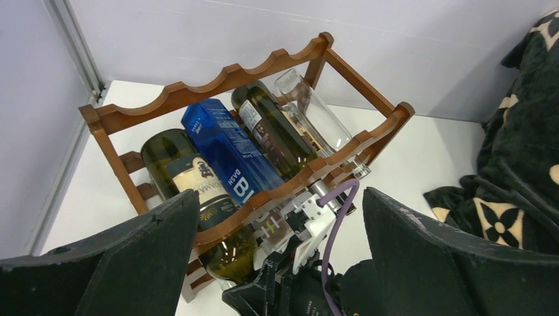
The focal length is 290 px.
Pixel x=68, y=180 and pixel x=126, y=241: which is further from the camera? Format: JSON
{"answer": "pixel x=68, y=180"}
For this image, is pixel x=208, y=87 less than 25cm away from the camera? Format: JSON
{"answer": false}
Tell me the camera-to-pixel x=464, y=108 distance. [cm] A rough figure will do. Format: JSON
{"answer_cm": 90}
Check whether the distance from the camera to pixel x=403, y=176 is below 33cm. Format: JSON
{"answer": false}
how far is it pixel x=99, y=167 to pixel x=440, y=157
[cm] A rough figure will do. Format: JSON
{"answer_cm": 86}
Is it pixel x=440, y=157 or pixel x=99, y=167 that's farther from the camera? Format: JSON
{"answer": "pixel x=440, y=157"}
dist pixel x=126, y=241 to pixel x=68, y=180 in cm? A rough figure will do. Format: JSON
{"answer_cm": 63}
